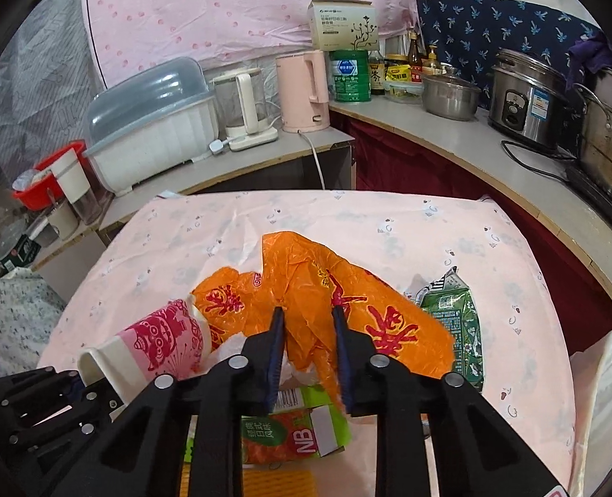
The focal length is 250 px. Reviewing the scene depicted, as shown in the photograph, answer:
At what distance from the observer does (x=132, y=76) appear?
43.2 cm

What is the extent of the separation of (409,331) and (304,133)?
0.663m

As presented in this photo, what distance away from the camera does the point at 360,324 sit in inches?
4.60

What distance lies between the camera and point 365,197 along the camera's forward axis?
0.337 m

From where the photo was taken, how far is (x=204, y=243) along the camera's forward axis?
314 mm

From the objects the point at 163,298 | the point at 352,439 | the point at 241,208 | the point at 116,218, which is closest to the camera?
the point at 352,439

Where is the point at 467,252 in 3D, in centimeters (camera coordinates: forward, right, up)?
(23.9, 18.4, -0.4)

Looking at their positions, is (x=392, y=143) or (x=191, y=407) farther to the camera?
(x=392, y=143)

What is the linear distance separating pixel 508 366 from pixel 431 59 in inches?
41.18

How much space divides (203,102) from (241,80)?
112 millimetres

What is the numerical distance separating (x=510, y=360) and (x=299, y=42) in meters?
1.007

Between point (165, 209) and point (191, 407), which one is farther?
point (165, 209)

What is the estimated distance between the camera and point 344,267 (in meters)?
0.139

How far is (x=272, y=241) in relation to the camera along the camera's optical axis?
0.143 m

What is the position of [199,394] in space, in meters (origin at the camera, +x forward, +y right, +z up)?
(0.064, -0.035, -0.047)

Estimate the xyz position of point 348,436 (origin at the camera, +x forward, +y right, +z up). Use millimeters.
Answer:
(134, 29, -131)

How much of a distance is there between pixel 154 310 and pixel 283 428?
202mm

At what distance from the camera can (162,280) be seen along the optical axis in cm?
27.5

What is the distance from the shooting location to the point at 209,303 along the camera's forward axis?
0.193m

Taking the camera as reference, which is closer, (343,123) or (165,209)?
(165,209)

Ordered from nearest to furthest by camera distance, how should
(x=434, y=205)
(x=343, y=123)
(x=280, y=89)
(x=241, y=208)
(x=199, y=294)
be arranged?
1. (x=199, y=294)
2. (x=434, y=205)
3. (x=241, y=208)
4. (x=280, y=89)
5. (x=343, y=123)

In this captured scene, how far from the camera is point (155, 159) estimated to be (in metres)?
0.540

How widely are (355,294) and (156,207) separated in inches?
17.81
